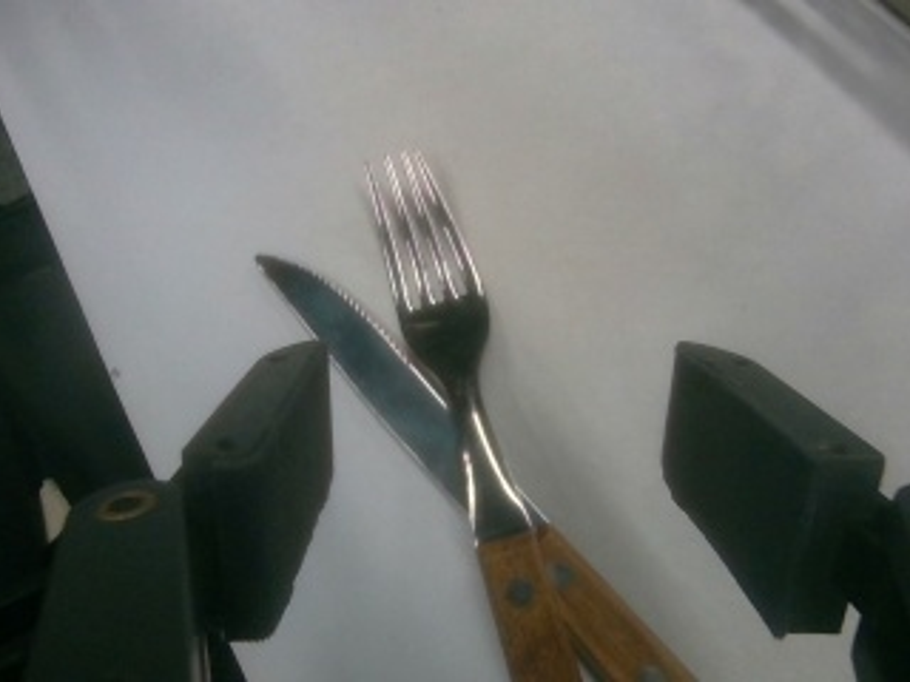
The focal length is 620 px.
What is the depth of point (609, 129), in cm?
17.8
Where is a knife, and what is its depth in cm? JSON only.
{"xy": [627, 652], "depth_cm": 13.0}
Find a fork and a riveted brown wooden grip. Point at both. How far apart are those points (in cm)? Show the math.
Fork: pixel (442, 305), depth ≈ 16.7 cm
Riveted brown wooden grip: pixel (538, 649), depth ≈ 12.7 cm
Gap in the image plane ≈ 7.6 cm
Depth gap = 16.7 - 12.7 = 4.0 cm
Straight-line distance = √(gap in the image plane² + depth gap²) = √(7.6² + 4.0²) = 8.6 cm
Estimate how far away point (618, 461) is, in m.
0.152
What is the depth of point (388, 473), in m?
0.159
